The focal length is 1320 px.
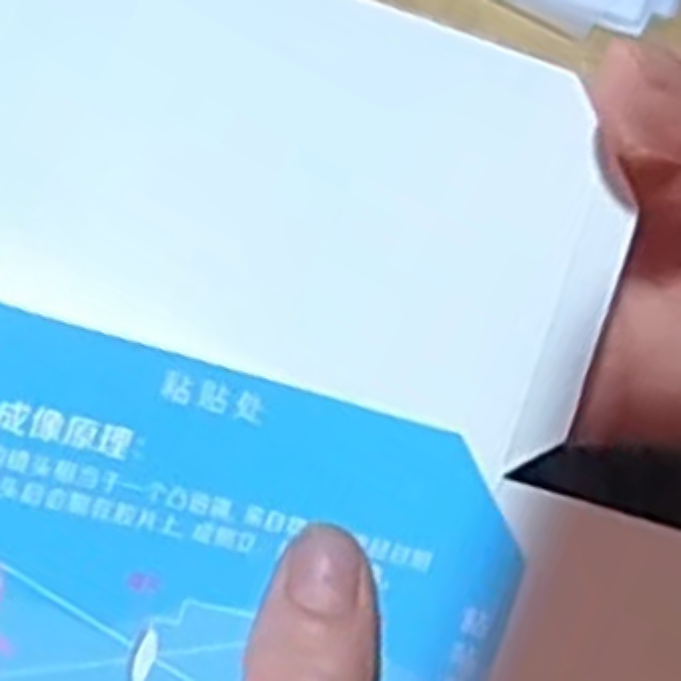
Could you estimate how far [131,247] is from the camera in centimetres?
22.6

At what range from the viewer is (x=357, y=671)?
0.23m

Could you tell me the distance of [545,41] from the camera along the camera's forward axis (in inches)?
15.72

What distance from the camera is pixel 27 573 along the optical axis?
8.78 inches

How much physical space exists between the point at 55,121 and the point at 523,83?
8.4 cm

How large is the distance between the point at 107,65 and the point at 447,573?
0.11 meters

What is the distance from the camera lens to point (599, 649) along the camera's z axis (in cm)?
26.0

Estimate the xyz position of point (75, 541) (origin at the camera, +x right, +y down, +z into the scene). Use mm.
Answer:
(-45, 34, 225)

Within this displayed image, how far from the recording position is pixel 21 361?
21.7 cm

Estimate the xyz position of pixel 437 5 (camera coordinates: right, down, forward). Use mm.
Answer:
(30, -104, 403)

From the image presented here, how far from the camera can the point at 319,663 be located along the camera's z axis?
0.743 feet

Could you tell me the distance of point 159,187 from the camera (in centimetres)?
22.7

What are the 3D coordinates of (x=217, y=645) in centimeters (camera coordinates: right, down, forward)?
(-2.2, 5.4, 23.9)

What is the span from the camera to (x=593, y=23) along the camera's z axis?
0.40 m

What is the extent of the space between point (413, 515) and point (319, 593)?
0.081ft
